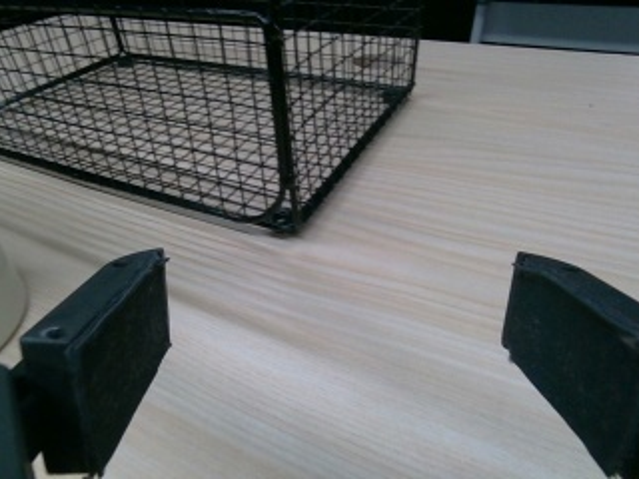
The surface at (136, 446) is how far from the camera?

roughly 5.5 in

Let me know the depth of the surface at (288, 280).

roughly 7.8 in

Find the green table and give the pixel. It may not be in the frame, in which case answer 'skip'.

skip

